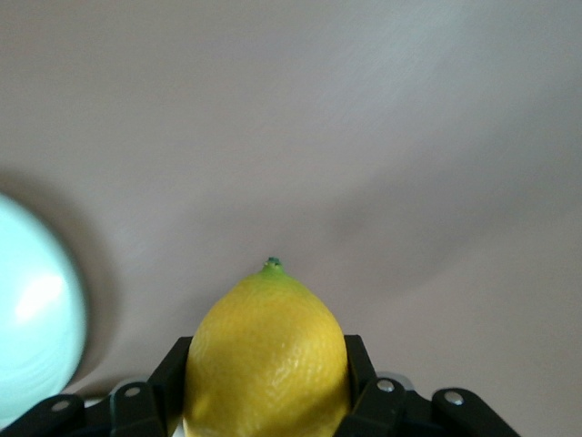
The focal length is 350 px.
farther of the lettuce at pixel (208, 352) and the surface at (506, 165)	Lettuce not visible
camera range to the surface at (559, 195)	238 mm
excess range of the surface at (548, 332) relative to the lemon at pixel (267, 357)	127 mm
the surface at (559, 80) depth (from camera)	226 mm
